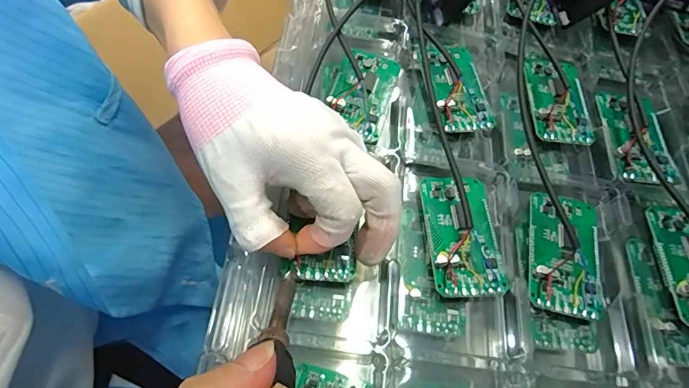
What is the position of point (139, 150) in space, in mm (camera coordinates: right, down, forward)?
(-136, -29, 293)

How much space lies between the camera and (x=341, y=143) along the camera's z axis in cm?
21.5

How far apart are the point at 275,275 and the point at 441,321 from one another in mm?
95

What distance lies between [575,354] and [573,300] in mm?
30

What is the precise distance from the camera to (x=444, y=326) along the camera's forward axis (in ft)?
0.795

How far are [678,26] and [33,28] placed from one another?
0.466 metres

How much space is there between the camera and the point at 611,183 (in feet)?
0.935

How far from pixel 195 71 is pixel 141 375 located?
0.254 metres

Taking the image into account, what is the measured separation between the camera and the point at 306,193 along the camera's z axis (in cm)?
20.8

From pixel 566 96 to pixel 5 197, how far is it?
1.081 feet

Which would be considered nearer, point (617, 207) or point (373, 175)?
point (373, 175)

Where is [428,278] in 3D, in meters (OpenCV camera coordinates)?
(0.049, 0.049, 0.254)

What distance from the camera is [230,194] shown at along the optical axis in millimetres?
209

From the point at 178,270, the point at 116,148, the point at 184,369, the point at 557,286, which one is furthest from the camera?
the point at 184,369

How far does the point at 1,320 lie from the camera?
0.185 meters

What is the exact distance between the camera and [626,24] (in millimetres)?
366

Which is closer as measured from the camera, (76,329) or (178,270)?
(76,329)

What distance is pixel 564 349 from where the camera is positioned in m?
0.244

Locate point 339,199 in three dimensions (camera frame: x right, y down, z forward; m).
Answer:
(-0.003, 0.003, 0.209)

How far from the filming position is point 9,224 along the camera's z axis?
16.8 centimetres

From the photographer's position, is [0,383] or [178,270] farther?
[178,270]

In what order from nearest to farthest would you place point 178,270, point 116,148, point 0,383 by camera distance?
point 0,383 < point 116,148 < point 178,270
